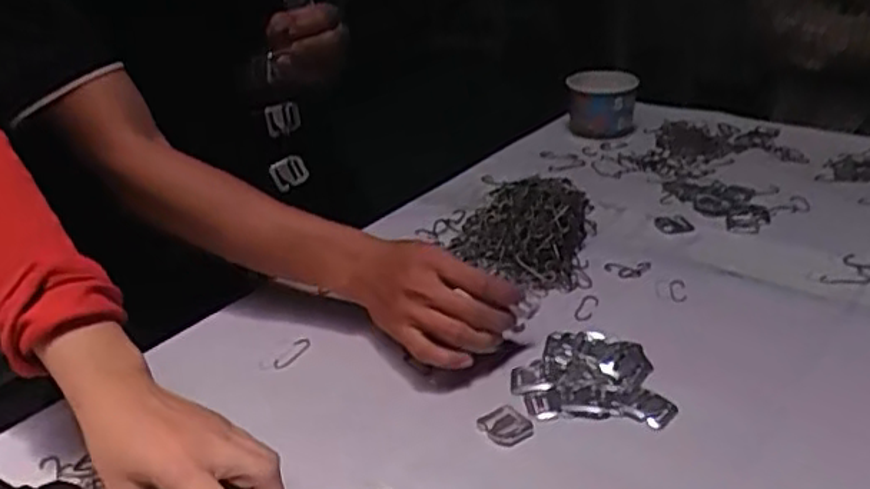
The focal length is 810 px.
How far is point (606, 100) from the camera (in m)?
1.04
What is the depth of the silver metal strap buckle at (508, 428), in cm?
56.7
